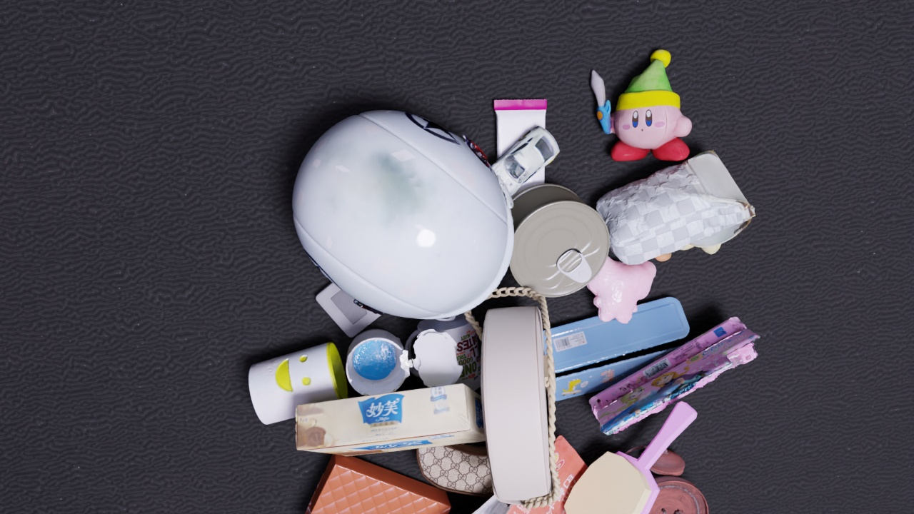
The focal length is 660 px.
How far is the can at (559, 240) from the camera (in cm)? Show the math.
Edge pixels: (556, 184), (556, 297)
True size ≈ 14.2 cm
Size in the image = 297 − 184 = 113 px
Depth = focal length × true size ÷ size in the image = 660 × 14.2 ÷ 113 = 82.9 cm
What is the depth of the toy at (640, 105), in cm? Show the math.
Edge pixels: (653, 51), (686, 159)
True size ≈ 14.3 cm
Size in the image = √((686 − 653)² + (159 − 51)²) = 113 px
Depth = focal length × true size ÷ size in the image = 660 × 14.3 ÷ 113 = 83.5 cm
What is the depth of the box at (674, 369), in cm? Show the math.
Edge pixels: (596, 419), (754, 332)
True size ≈ 23.6 cm
Size in the image = √((754 − 596)² + (419 − 332)²) = 180 px
Depth = focal length × true size ÷ size in the image = 660 × 23.6 ÷ 180 = 86.5 cm
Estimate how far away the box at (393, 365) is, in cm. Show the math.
Edge pixels: (345, 366), (456, 350)
True size ≈ 14.0 cm
Size in the image = √((456 − 345)² + (366 − 350)²) = 112 px
Depth = focal length × true size ÷ size in the image = 660 × 14.0 ÷ 112 = 82.5 cm
